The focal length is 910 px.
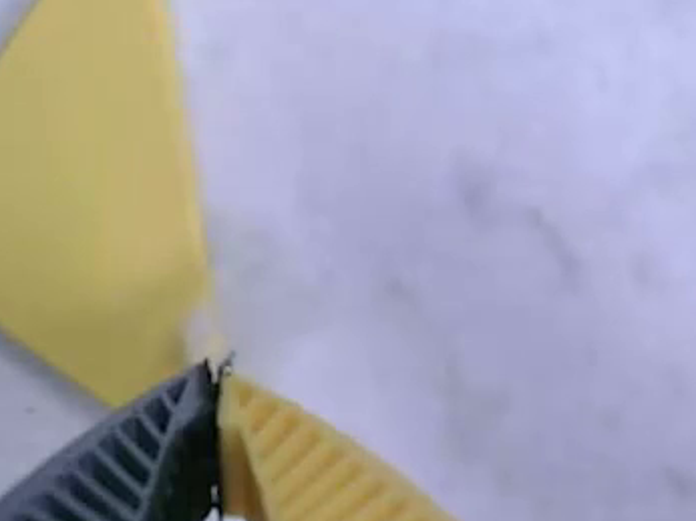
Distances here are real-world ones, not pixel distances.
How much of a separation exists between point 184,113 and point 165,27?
13 mm

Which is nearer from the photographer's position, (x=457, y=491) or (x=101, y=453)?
(x=101, y=453)

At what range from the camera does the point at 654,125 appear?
147 mm

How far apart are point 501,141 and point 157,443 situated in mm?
72

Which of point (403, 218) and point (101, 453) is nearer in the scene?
point (101, 453)

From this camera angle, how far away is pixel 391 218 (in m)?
0.146

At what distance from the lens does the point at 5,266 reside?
13.5 centimetres

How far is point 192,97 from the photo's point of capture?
0.140 m

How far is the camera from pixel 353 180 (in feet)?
0.474

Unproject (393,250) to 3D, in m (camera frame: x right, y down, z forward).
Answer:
(0.007, -0.002, 0.147)

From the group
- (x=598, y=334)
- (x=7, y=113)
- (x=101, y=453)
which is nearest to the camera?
(x=101, y=453)

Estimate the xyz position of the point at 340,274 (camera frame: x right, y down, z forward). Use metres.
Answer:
(-0.001, 0.002, 0.147)

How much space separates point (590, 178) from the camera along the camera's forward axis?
0.148m

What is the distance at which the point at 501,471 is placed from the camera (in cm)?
15.4

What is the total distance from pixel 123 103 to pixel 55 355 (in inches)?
1.58

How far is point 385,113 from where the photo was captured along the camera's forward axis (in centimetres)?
14.3
